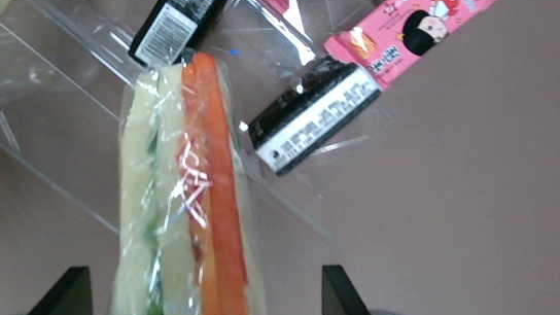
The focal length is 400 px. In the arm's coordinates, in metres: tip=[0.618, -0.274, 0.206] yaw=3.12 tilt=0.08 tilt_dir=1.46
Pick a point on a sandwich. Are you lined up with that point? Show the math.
Sandwich: pixel (184, 237)
Where the gripper would land: (210, 269)
Error right in the image ≈ -0.008 m
Error up in the image ≈ 0.017 m
Image right, in the arm's axes = (cos(yaw), sin(yaw)) = (cos(3.12), sin(3.12)) = (-1.000, 0.022)
Image up, in the arm's axes = (-sin(yaw), cos(yaw)) = (-0.022, -1.000)
Move = error right * image right + error up * image up = -0.008 * (-1.000, 0.022) + 0.017 * (-0.022, -1.000) = (0.008, -0.017) m
New position = tip + move = (0.618, -0.274) + (0.008, -0.017) = (0.626, -0.291) m
Length of the move = sqrt(0.008^2 + (-0.017)^2) = 0.019 m
Lined up (within 0.02 m)? 0.019 < 0.02, so yes
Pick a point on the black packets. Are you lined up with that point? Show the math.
Black packets: pixel (187, 0)
Where the gripper would land: (210, 269)
Error right in the image ≈ -0.012 m
Error up in the image ≈ 0.110 m
Image right, in the arm's axes = (cos(yaw), sin(yaw)) = (cos(3.12), sin(3.12)) = (-1.000, 0.022)
Image up, in the arm's axes = (-sin(yaw), cos(yaw)) = (-0.022, -1.000)
Move = error right * image right + error up * image up = -0.012 * (-1.000, 0.022) + 0.110 * (-0.022, -1.000) = (0.010, -0.110) m
New position = tip + move = (0.618, -0.274) + (0.010, -0.110) = (0.628, -0.384) m
Length of the move = sqrt(0.010^2 + (-0.110)^2) = 0.110 m
Lined up (within 0.02 m)? 0.110 >= 0.02, so no
